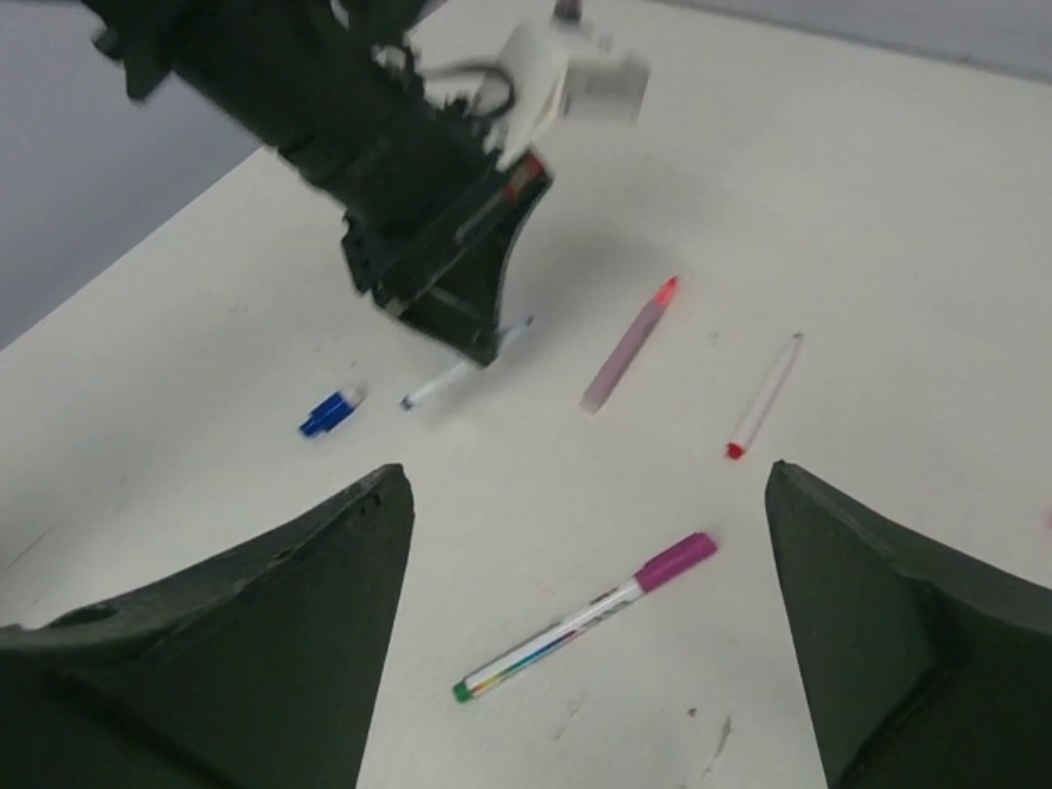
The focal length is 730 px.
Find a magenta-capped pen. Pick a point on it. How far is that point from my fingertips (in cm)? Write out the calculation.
Where the fingertips would meet: pixel (591, 479), depth ≈ 14.9 cm
Magenta-capped pen: pixel (697, 546), depth ≈ 34.7 cm
Ahead = object depth − fingertip depth = 34.7 − 14.9 = 19.8 cm
Right of the fingertips ≈ 4.9 cm
Down from the fingertips ≈ 5.6 cm
Straight-line distance = √(ahead² + right² + down²) = √(19.8² + 4.9² + 5.6²) = 21.2 cm
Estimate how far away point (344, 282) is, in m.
0.528
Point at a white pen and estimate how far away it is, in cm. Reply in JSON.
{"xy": [761, 404], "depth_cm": 38.9}
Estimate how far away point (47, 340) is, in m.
0.568
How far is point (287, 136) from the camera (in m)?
0.266
